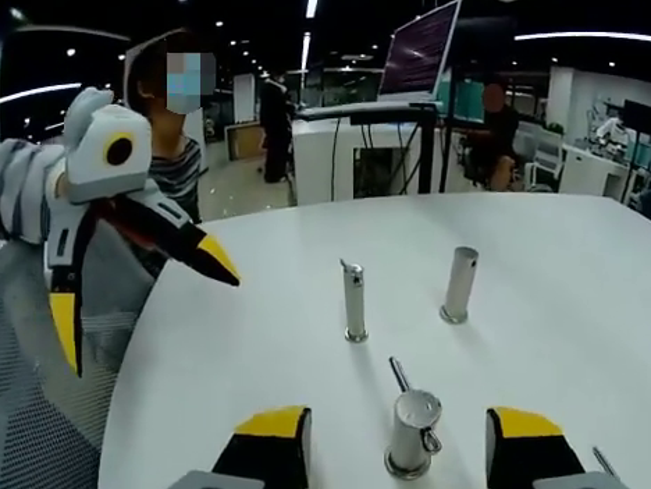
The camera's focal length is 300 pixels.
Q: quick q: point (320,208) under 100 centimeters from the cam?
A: yes
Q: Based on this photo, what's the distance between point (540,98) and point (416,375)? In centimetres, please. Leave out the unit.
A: 638.0
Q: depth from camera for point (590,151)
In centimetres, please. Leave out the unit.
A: 267.2
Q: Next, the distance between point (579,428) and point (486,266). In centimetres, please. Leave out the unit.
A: 22.0
